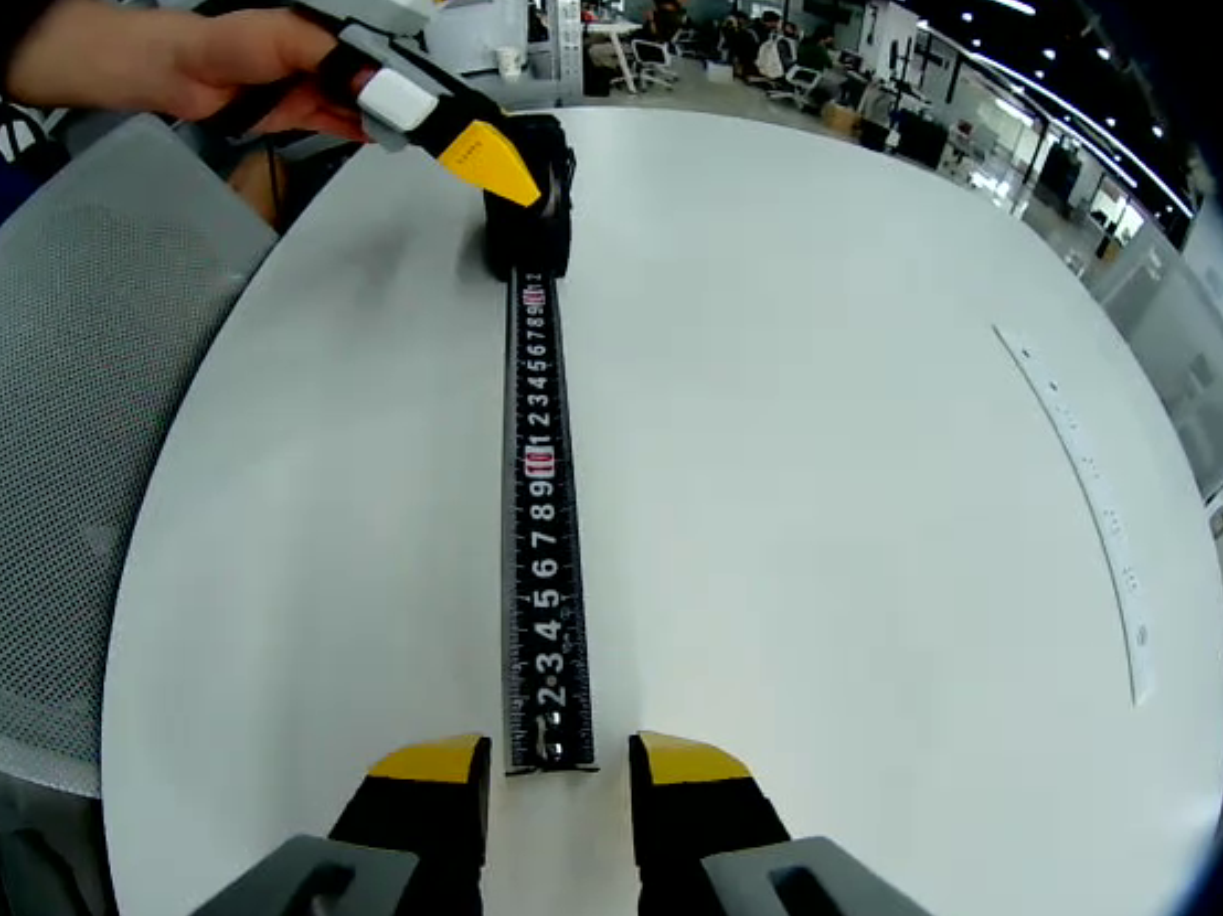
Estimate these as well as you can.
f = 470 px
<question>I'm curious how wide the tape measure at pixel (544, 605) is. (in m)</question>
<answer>0.023</answer>
